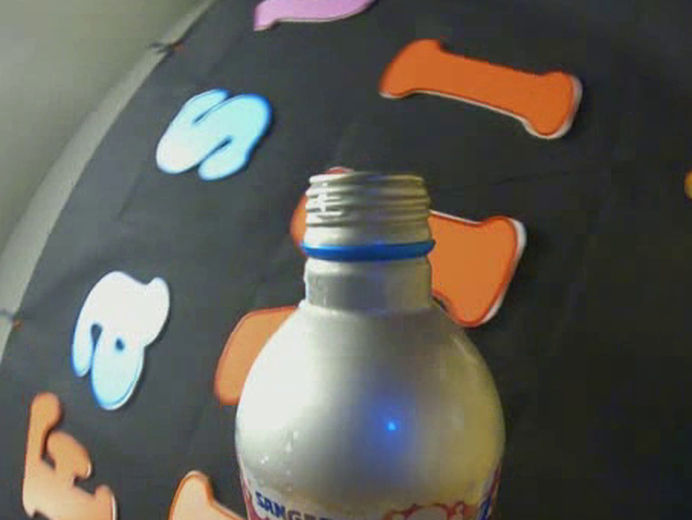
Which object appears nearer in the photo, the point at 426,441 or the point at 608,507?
the point at 426,441

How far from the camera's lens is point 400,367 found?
0.091m

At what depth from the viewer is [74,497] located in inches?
27.32

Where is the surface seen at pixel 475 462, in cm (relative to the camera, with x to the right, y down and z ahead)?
(2.6, 4.6, 8.8)

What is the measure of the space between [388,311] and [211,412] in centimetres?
63.4

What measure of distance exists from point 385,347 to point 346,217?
0.030 m

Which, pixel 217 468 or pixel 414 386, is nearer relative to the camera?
pixel 414 386

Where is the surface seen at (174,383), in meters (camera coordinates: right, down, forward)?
(-0.266, 0.205, 0.696)

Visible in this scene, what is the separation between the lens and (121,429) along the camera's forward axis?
0.704 meters

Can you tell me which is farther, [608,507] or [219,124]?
[219,124]

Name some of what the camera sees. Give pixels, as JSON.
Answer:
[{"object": "silver aluminium water bottle", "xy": [367, 451]}]

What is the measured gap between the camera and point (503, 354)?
539mm

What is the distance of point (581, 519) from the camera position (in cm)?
43.4

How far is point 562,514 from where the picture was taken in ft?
1.454

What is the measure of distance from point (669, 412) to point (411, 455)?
516mm

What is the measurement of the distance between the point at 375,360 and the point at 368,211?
1.30 inches

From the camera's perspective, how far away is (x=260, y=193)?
0.769 meters

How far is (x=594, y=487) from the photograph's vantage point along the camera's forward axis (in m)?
0.445
